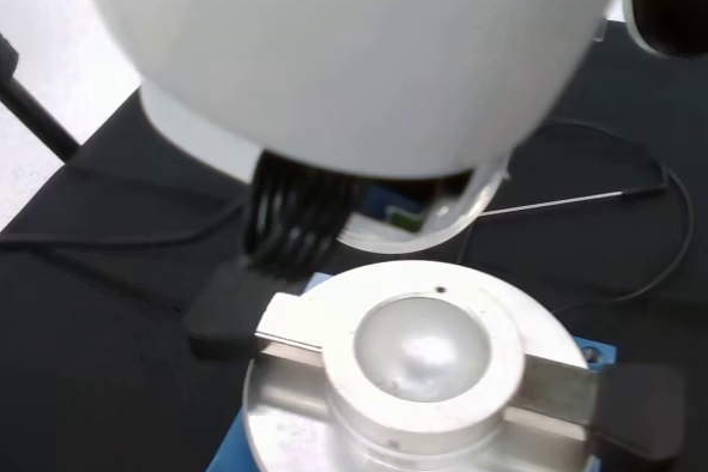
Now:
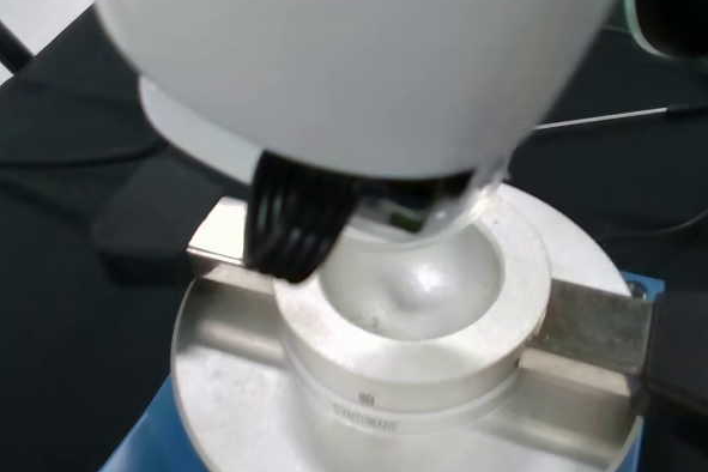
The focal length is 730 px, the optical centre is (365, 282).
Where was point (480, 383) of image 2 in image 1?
[476, 432]
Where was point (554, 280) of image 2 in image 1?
[526, 356]
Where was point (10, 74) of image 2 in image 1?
[61, 163]
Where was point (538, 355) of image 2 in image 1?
[517, 411]
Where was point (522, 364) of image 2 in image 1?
[506, 418]
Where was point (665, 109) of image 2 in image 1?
[620, 192]
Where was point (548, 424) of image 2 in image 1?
[525, 461]
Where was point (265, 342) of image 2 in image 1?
[314, 401]
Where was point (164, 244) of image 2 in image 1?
[238, 330]
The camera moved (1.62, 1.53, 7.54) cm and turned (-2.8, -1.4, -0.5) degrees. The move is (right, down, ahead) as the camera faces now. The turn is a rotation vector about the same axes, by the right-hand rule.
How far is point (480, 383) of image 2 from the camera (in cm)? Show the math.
Same point in image 1: (476, 432)
Lens distortion: small
Without the rotation = (476, 432) rotated by (2.8, 1.4, 0.5) degrees = (492, 397)
Disparity in y = 397 - 383 = 14 px
Pixels from centre = 397 - 282 = 115 px
Depth = (focal length * move down - pixels from centre * move ahead) / disparity = (730 * 1.53 - 115 * 7.54) / 14 = (1116.9 - 867.1) / 14 = 249.8 / 14 = 17.8 cm
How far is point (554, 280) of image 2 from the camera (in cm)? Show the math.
Same point in image 1: (526, 356)
Lens distortion: small
Without the rotation = (526, 356) rotated by (2.8, 1.4, 0.5) degrees = (544, 322)
Disparity in y = 322 - 280 = 42 px
Pixels from centre = 322 - 282 = 40 px
Depth = (focal length * move down - pixels from centre * move ahead) / disparity = (730 * 1.53 - 40 * 7.54) / 42 = (1116.9 - 301.6) / 42 = 815.3 / 42 = 19.4 cm
